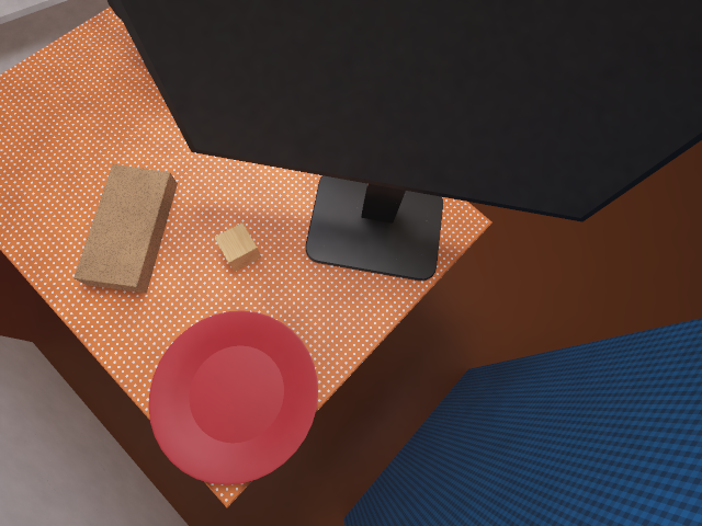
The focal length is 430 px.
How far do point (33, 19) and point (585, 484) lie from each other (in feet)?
6.058

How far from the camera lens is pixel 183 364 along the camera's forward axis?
63.7cm

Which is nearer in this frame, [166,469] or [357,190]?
[357,190]

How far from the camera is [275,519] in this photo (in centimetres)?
132.7

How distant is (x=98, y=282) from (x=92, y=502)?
0.697 metres

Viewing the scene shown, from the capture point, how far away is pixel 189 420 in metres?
0.619

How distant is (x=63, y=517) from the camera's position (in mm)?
895

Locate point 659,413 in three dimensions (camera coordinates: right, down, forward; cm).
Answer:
(36.0, 17.6, 50.1)

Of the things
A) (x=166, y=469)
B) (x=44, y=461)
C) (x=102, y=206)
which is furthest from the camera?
(x=166, y=469)

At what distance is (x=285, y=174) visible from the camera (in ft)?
2.480

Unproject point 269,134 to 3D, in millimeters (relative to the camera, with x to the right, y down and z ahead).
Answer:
(-99, -156, 520)

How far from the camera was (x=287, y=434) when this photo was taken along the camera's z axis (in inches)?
24.20

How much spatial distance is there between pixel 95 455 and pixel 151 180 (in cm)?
92.3

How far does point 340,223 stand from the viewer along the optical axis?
0.724m

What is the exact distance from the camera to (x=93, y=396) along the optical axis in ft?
4.601

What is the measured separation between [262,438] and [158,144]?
528 mm

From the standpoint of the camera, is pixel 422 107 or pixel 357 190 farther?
pixel 357 190

